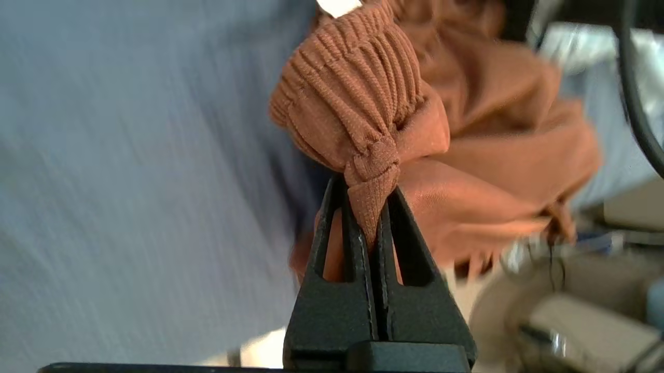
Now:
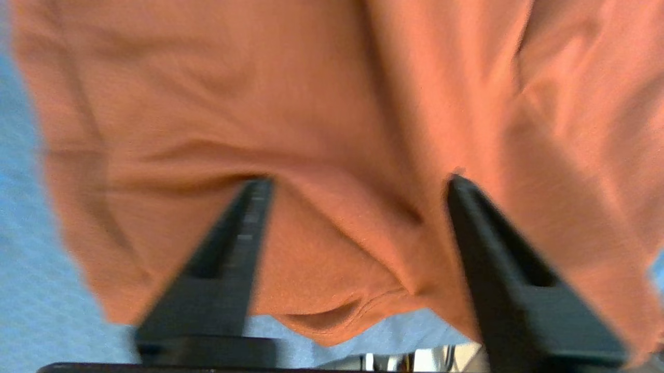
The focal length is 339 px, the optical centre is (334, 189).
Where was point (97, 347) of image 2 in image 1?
[131, 333]
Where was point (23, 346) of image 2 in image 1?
[75, 345]
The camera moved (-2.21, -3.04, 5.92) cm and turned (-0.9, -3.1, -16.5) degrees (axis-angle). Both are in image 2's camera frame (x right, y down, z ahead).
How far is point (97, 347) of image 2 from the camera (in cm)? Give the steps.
Same point in image 1: (131, 333)
Lens distortion: small
Corrected for the turn = (131, 333) rotated by (0.9, 3.1, 16.5) degrees = (126, 264)
Disparity in y = 264 - 347 = -83 px
Pixels from centre = 264 - 189 = 75 px
Depth = (focal length · move down - pixels from centre · move ahead) / disparity = (339 · (-3.04) - 75 · 5.92) / (-83) = (-1030.56 - 444) / (-83) = -1474.56 / (-83) = 17.8 cm
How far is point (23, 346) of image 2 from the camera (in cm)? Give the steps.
Same point in image 1: (75, 345)
Lens distortion: small
Corrected for the turn = (75, 345) rotated by (0.9, 3.1, 16.5) degrees = (73, 259)
Disparity in y = 259 - 346 = -87 px
Pixels from centre = 259 - 189 = 70 px
Depth = (focal length · move down - pixels from centre · move ahead) / disparity = (339 · (-3.04) - 70 · 5.92) / (-87) = (-1030.56 - 414.4) / (-87) = -1444.96 / (-87) = 16.6 cm
